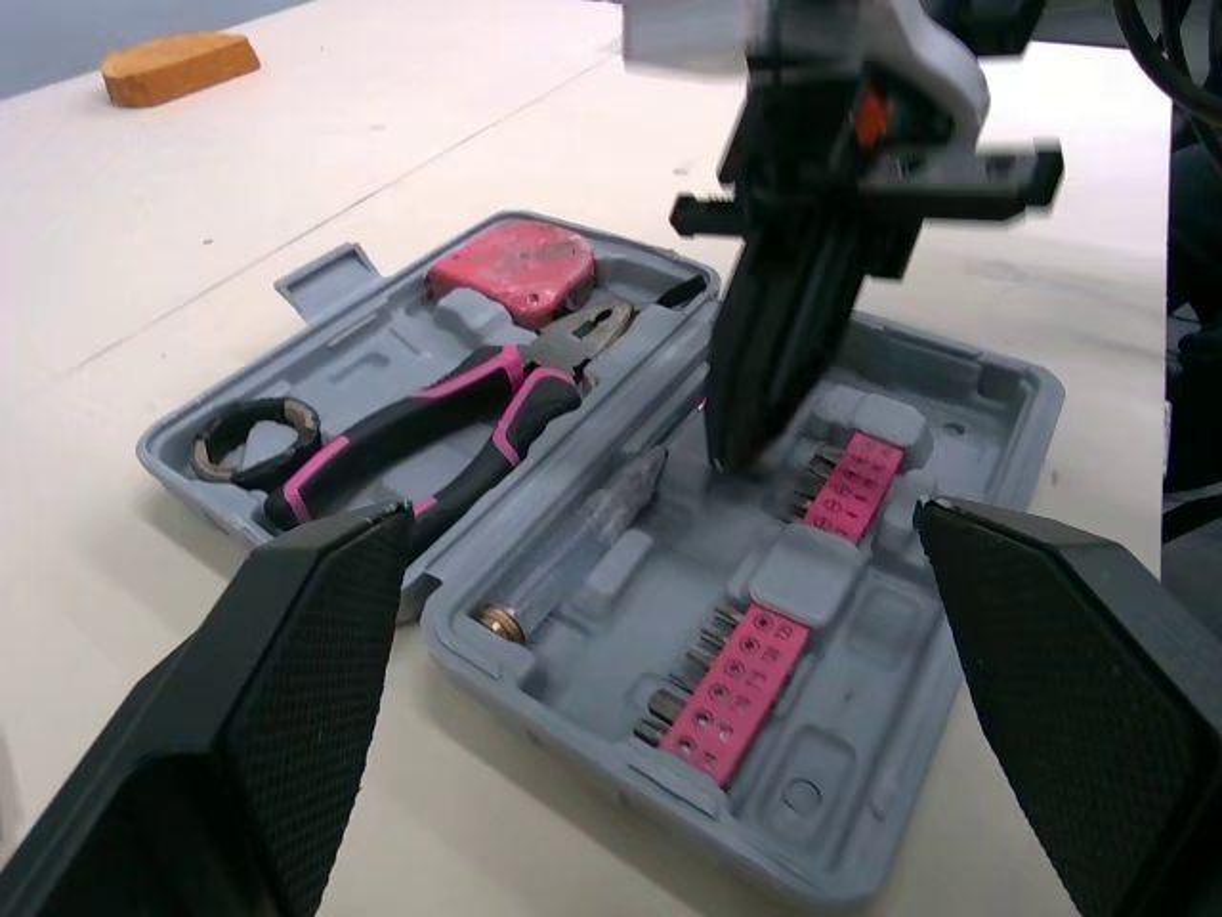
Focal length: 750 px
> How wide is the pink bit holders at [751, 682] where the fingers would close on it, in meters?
Approx. 0.016 m.
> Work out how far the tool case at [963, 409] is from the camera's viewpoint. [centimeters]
Approx. 25.2 cm.
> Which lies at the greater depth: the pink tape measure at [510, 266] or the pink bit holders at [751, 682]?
The pink tape measure.
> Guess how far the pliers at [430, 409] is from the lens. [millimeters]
Approx. 248 mm.
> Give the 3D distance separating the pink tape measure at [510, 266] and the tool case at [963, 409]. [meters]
Approx. 0.184 m.
